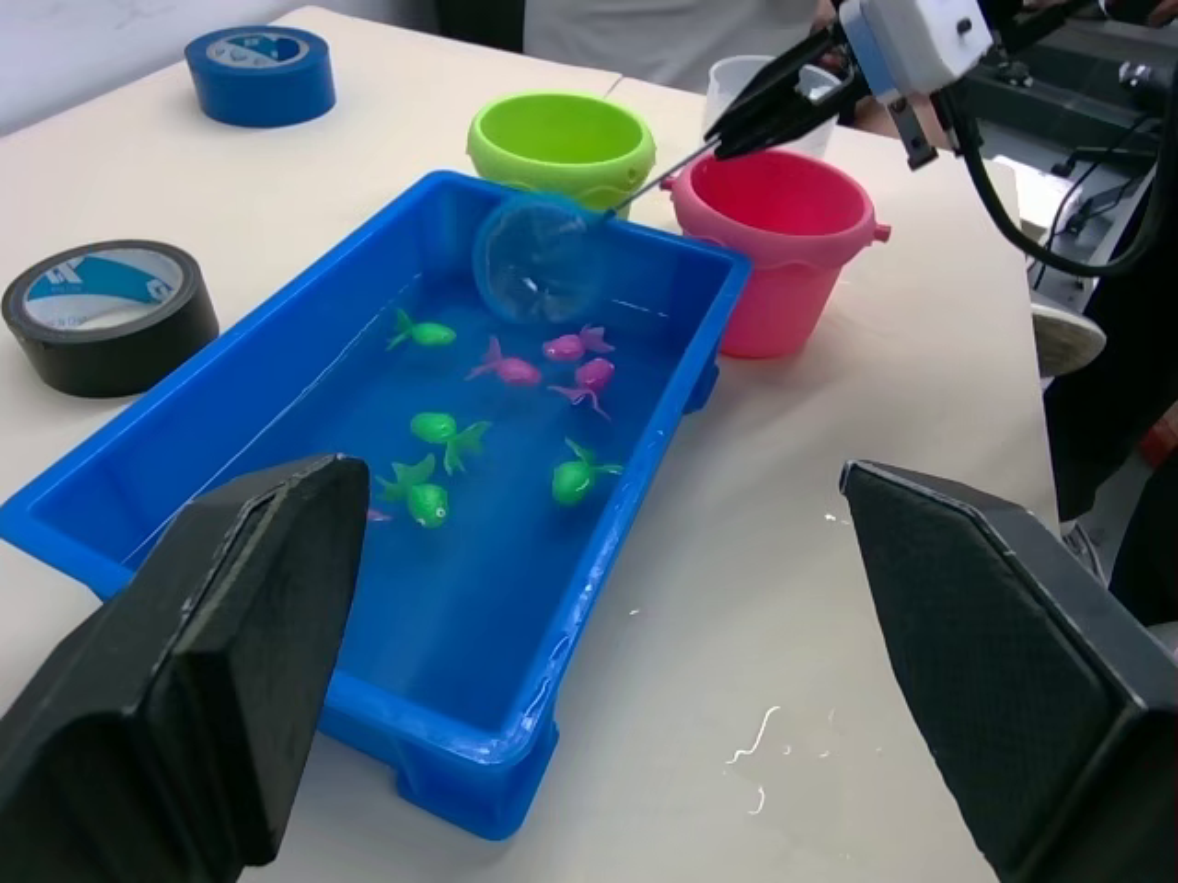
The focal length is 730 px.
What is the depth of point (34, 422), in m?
0.354
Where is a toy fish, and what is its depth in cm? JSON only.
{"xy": [431, 427], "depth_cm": 35.0}
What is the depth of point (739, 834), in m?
0.253
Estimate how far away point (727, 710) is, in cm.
28.4
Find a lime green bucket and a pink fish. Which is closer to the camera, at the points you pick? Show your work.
Lime green bucket: pixel (582, 148), depth: about 49.8 cm
Pink fish: pixel (565, 348), depth: about 40.4 cm
Depths: 40.4 < 49.8
Answer: pink fish
